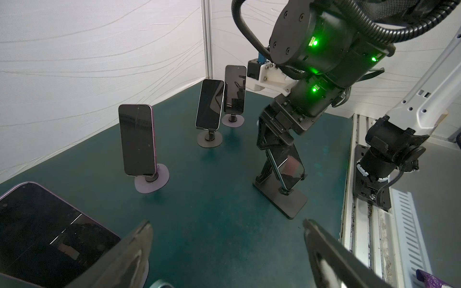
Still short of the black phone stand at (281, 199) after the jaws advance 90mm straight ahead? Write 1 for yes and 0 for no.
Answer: 1
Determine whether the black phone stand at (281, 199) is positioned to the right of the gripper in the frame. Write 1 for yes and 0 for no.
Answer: 1
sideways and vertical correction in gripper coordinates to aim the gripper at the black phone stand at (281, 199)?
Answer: right 121mm / down 190mm
